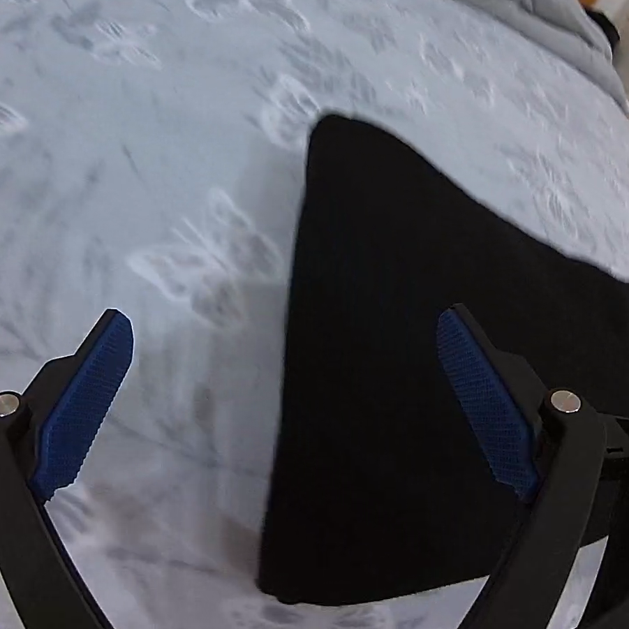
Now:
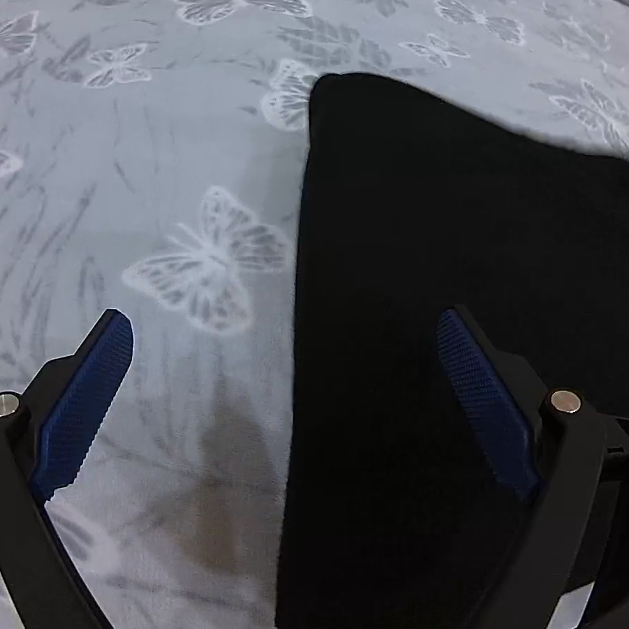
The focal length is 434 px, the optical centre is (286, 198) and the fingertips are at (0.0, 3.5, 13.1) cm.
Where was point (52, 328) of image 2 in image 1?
[57, 302]
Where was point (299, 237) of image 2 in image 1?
[295, 255]
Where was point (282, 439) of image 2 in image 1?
[270, 430]
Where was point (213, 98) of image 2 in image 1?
[217, 98]
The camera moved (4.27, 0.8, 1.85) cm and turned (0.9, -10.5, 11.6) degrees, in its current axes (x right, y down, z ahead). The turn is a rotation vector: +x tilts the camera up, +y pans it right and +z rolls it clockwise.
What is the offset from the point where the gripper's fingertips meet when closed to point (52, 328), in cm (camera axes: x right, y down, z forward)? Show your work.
Match in image 1: (57, 302)
Lens distortion: too large to triangulate
Depth ≈ 15.8 cm
Right of the camera ≈ -9.9 cm
Down from the camera ≈ 5.5 cm
From the fingertips = (right, down, depth) - fingertips = (-9.9, 5.5, 15.8) - (0.0, 3.5, 13.1) = (-9.9, 2.0, 2.7) cm
Between the fingers? no
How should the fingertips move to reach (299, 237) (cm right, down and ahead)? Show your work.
Match in image 1: (295, 255)
Lens distortion: small
Without the rotation = (295, 255) rotated by (-0.9, 10.5, -11.6) degrees = (388, 252)
Parallax in x = 388 - 299 = 89 px
Pixels from centre = 388 - 286 = 102 px
Depth = (focal length × move right - pixels from centre × move ahead) / parallax = (434 × 4.27 - 102 × 1.85) / 89 = (1853.18 - 188.7) / 89 = 1664.48 / 89 = 18.7 cm
Right of the camera = (x - centre x) × depth / focal length = (299 - 286) × 18.7 / 434 = 0.6 cm
Down from the camera = (y - centre y) × depth / focal length = (237 - 198) × 18.7 / 434 = 1.7 cm
From the fingertips = (right, down, depth) - fingertips = (0.6, 1.7, 18.7) - (0.0, 3.5, 13.1) = (0.6, -1.8, 5.6) cm
Between the fingers? no
